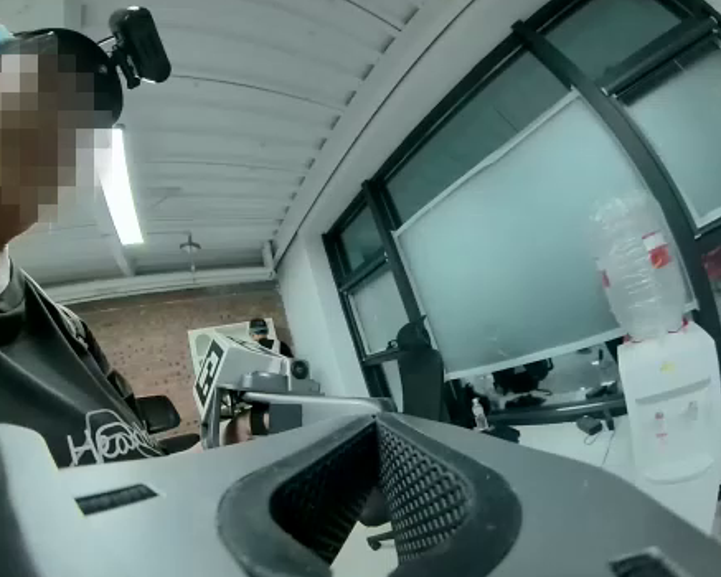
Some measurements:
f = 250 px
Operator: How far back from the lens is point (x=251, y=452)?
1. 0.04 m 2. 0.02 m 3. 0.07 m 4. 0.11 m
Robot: 3. 0.07 m
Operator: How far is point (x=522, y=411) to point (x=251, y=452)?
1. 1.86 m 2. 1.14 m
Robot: 1. 1.86 m
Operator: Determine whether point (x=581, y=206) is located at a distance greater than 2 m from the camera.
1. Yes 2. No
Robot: 2. No
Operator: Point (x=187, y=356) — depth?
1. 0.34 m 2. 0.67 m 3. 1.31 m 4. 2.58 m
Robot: 4. 2.58 m
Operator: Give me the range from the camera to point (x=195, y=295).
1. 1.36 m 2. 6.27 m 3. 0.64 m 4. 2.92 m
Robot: 4. 2.92 m
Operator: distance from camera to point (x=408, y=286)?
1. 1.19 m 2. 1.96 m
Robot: 2. 1.96 m
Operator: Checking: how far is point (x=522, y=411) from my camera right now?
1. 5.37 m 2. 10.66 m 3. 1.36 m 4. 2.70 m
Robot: 3. 1.36 m
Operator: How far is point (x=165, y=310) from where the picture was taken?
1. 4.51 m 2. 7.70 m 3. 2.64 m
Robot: 3. 2.64 m
